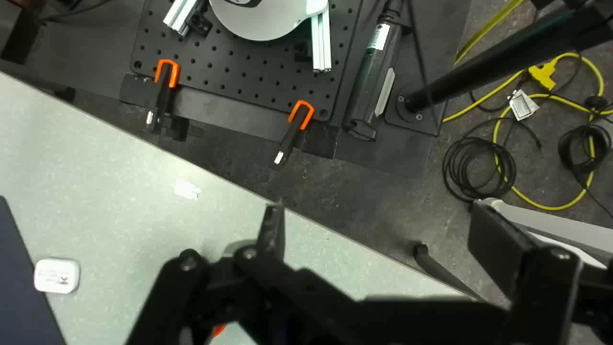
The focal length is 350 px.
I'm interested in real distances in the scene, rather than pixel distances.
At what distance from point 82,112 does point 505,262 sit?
59.7 cm

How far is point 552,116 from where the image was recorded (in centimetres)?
127.2

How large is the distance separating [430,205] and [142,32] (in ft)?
3.52

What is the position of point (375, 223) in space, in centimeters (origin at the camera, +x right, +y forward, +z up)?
(24.3, 128.0, -17.9)

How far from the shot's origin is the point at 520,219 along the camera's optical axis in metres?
1.03

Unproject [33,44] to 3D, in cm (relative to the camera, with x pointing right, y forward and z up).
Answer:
(-95.3, 122.1, 45.0)

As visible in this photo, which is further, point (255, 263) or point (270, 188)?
point (270, 188)

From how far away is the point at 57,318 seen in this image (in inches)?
21.55

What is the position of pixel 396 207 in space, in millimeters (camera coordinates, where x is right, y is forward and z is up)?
(319, 1277, -123)

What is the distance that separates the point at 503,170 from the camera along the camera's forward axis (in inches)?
49.87

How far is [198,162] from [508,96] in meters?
1.14

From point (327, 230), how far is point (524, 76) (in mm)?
1124

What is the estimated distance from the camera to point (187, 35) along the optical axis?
51.6 cm

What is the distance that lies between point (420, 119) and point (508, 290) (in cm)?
42.2

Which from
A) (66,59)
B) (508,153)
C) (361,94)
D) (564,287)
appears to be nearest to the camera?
(564,287)

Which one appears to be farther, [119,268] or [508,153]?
[508,153]

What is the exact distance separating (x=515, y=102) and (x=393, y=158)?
0.97 metres

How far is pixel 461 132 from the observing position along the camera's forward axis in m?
1.27

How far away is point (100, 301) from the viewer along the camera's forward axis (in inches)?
21.52

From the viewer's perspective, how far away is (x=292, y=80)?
51.5 centimetres

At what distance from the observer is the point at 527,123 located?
1273 mm

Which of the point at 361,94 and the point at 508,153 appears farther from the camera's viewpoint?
the point at 508,153

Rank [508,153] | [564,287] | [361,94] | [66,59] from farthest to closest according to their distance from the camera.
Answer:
1. [508,153]
2. [66,59]
3. [361,94]
4. [564,287]
